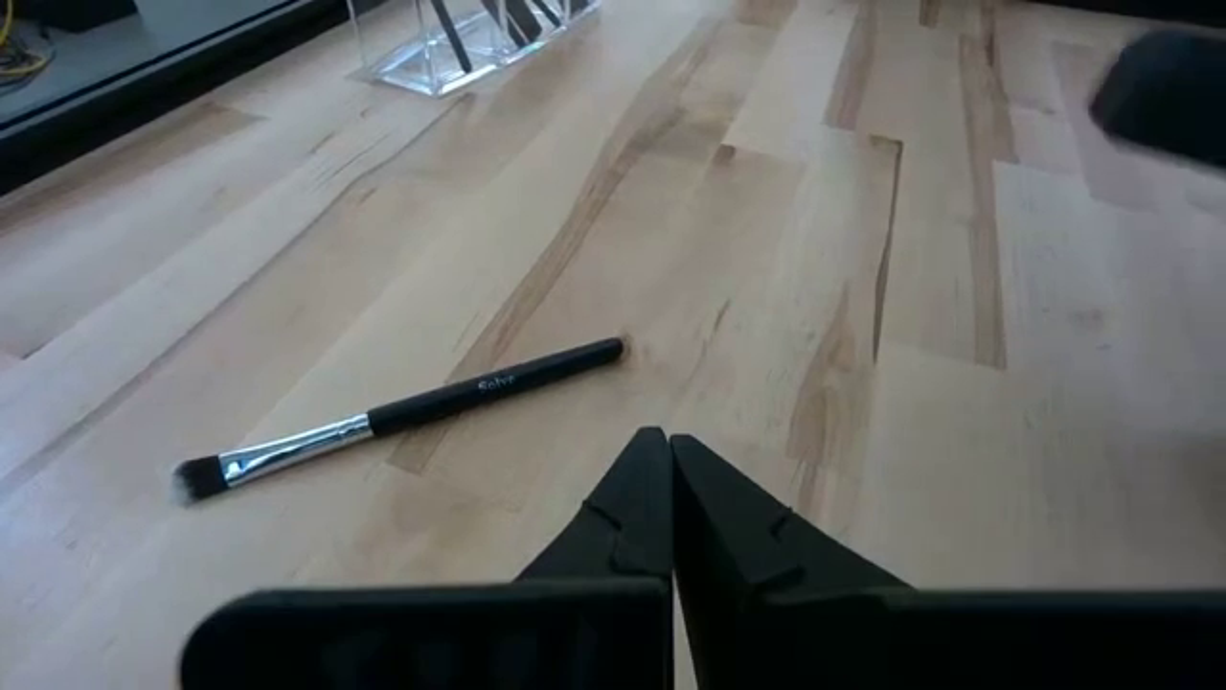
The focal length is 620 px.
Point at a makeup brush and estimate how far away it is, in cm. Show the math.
Location: (211, 476)
Opposite edges: (173, 487), (620, 338)
Apparent span = √((620 − 173)² + (487 − 338)²) = 471 px
Real span ≈ 13.8 cm
Distance = focal length × real span ÷ apparent span = 620 × 13.8 ÷ 471 = 18.2 cm
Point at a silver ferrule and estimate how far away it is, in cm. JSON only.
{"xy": [249, 462], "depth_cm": 17.5}
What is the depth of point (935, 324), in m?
0.228
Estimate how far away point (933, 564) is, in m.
0.165
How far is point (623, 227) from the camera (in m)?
0.263
